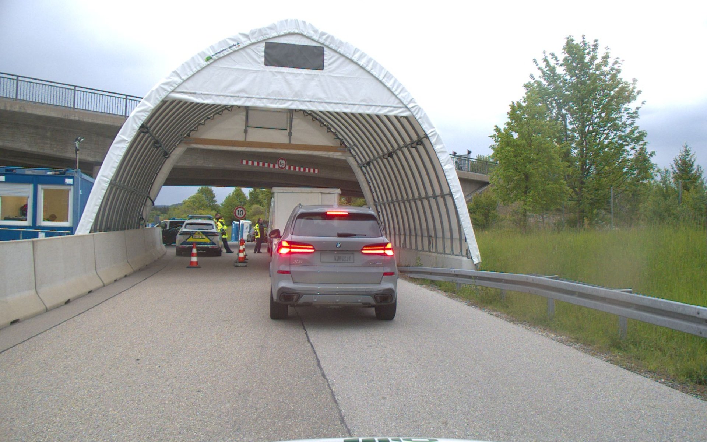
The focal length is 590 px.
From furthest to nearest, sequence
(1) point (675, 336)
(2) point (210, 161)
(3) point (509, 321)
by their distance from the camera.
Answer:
(2) point (210, 161), (3) point (509, 321), (1) point (675, 336)

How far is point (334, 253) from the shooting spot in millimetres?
8551

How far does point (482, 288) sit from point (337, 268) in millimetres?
4565

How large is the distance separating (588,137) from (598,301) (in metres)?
27.6

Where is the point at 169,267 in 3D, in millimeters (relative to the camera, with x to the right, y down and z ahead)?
(-5949, 1515, 18651)

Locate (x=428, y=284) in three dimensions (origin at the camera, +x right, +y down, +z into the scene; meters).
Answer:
(1.79, 1.64, 15.27)

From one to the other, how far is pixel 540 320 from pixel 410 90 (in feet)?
29.1

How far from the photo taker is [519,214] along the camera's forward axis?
3211 centimetres

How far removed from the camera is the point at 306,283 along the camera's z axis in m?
8.53

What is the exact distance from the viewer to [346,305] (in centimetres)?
877

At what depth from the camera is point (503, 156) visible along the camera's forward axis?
26.3m

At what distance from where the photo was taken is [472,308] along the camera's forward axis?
10848 millimetres

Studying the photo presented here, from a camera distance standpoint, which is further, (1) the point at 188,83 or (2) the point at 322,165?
(2) the point at 322,165

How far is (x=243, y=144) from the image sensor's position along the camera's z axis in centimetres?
2539

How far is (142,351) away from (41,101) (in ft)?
85.4

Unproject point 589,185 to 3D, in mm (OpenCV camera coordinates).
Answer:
(11917, -1586, 30750)

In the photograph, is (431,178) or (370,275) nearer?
(370,275)

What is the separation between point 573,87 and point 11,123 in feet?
93.3

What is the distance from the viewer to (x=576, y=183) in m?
32.1

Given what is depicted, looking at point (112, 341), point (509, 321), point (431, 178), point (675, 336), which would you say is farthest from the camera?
point (431, 178)

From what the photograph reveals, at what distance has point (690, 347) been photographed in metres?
7.35

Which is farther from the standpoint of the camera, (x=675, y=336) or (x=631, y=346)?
(x=675, y=336)

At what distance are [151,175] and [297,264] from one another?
16453 mm
